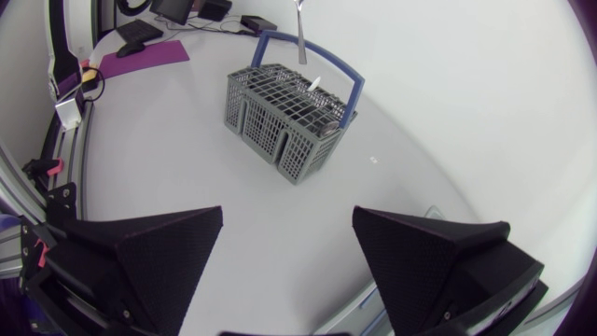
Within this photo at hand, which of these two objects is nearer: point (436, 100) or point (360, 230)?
point (360, 230)

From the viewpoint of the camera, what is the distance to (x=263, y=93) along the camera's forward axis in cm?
35.3

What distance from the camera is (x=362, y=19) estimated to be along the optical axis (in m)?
0.66

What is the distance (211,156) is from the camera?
0.38 m

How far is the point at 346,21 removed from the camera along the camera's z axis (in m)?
0.72

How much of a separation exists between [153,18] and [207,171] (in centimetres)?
132.1

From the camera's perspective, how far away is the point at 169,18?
2.473 ft

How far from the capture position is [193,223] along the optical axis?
0.257ft

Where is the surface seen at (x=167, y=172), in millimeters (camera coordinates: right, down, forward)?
(-215, 26, 328)

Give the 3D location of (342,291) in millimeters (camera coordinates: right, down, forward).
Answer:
(81, 206, 271)

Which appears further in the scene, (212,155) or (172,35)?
(172,35)

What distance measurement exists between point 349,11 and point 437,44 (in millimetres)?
386

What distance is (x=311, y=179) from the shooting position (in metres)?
0.41

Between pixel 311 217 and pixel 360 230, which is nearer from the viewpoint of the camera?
pixel 360 230

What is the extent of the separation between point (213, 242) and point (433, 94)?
2.365 feet

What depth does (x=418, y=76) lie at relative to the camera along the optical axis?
0.57 meters

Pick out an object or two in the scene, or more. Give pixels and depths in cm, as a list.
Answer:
- bench [187,160]: 35.7 cm
- cutlery basket [279,118]: 33.0 cm

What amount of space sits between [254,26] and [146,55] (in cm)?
60.6
